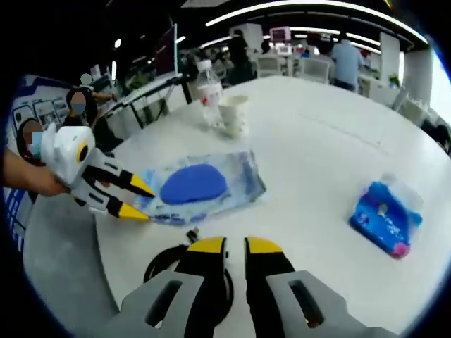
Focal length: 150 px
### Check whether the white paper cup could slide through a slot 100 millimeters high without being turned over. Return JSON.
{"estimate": true}

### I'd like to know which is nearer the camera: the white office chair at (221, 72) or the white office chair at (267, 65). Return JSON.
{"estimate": "white office chair at (267, 65)"}

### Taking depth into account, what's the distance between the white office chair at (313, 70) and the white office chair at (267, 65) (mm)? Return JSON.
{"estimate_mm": 937}

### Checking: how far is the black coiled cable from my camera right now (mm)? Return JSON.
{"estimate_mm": 149}

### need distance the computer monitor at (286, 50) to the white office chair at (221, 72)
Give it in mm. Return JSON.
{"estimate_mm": 1813}

